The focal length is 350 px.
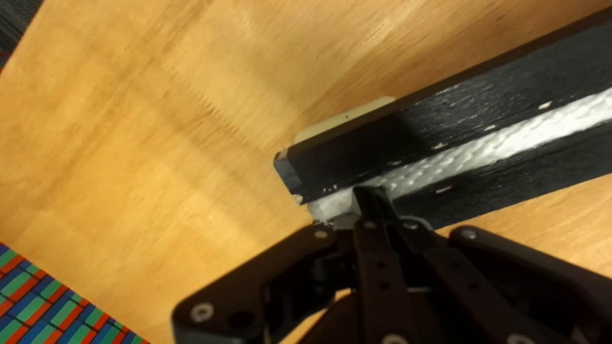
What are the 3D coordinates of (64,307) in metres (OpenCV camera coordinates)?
(-0.396, 0.218, 0.572)

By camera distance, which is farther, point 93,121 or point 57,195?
point 57,195

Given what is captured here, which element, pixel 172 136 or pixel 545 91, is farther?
pixel 172 136

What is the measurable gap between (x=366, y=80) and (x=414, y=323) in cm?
15.4

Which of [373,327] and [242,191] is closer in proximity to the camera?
[373,327]

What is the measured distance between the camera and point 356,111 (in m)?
0.204

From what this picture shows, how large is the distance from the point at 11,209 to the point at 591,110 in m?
0.368

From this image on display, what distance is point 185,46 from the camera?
7.98 inches

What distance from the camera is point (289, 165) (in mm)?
166

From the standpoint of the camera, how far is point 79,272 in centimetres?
29.2

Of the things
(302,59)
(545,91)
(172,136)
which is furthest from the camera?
(172,136)

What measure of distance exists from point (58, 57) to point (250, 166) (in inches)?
5.22

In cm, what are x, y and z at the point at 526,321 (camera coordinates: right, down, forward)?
(4.7, 3.1, 7.5)

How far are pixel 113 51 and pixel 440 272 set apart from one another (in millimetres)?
213

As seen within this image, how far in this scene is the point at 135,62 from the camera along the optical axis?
209 mm

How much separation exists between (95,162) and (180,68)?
0.316ft

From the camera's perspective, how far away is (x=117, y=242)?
27.4 centimetres

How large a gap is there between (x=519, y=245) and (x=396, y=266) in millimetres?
49

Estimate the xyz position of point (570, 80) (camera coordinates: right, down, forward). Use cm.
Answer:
(10.4, -3.7, 13.9)

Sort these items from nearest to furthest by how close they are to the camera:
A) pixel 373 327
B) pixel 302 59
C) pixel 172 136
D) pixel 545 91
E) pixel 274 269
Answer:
pixel 373 327 → pixel 274 269 → pixel 545 91 → pixel 302 59 → pixel 172 136

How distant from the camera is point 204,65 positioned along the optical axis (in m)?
0.206

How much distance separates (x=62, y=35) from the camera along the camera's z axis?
0.677ft

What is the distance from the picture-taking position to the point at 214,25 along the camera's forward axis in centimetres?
19.6
